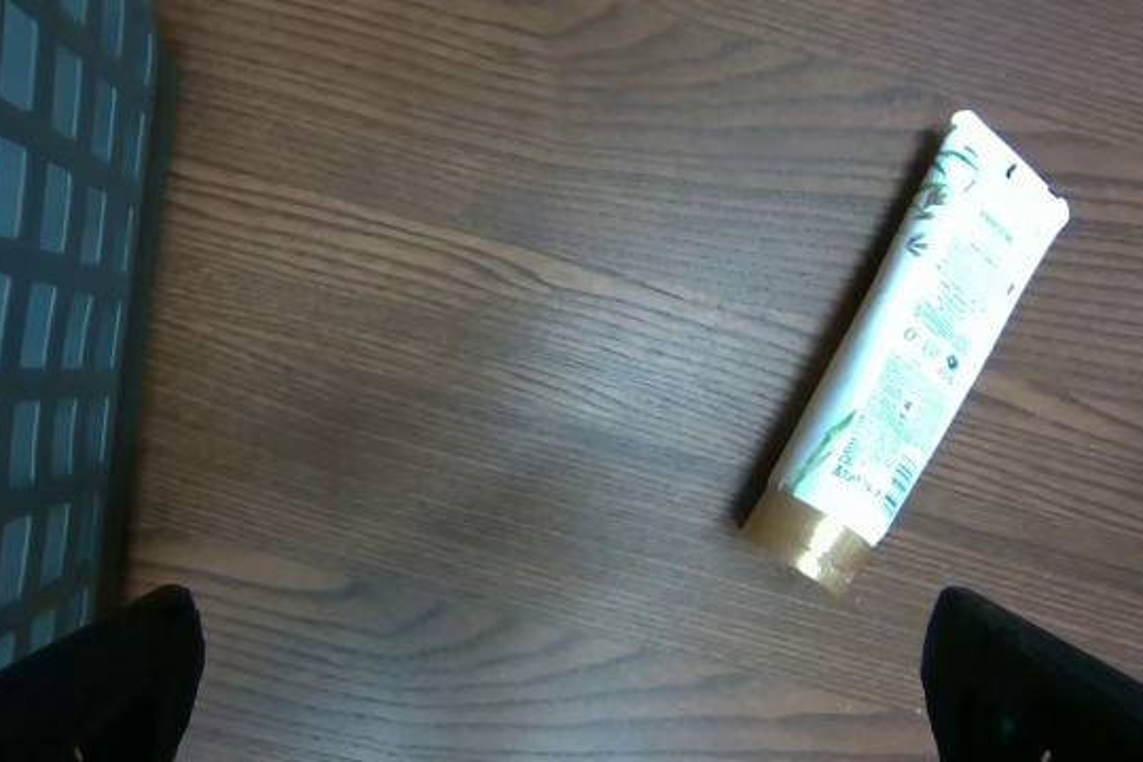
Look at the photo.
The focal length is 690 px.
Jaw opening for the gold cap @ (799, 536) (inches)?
1.0 inches

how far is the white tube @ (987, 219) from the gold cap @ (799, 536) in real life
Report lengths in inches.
6.1 inches

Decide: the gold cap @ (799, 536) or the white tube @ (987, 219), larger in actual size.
the white tube

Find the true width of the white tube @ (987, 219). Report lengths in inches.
2.1 inches

